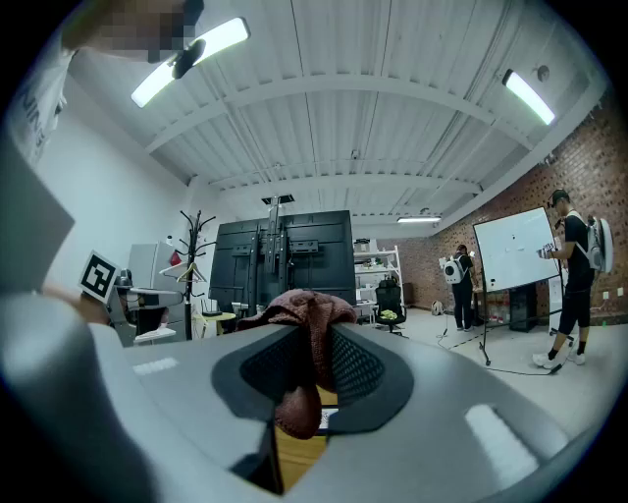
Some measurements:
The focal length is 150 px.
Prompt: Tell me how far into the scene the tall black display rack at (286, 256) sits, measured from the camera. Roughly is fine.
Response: It's 91 centimeters away.

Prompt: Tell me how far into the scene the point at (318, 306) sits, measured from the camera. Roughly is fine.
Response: It's 10 centimeters away.

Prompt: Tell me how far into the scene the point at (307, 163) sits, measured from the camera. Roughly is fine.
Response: It's 205 centimeters away.

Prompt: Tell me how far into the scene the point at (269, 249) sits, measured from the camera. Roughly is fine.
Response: It's 98 centimeters away.

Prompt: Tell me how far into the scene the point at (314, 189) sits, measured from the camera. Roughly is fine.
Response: It's 243 centimeters away.

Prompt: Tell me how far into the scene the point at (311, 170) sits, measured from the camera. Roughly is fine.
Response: It's 220 centimeters away.

